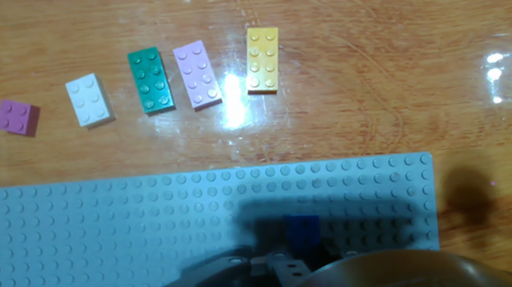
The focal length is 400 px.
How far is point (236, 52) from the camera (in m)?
0.211
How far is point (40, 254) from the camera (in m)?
0.212
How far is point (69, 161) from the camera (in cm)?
21.5
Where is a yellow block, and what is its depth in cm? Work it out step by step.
Position in the image: (261, 36)
Edges: (262, 28), (262, 91)
Size in the image = 91 − 28 = 63 px
Real size ≈ 3.2 cm
Distance from the camera = focal length × real size / size in the image = 400 × 3.2 / 63 = 20.3 cm
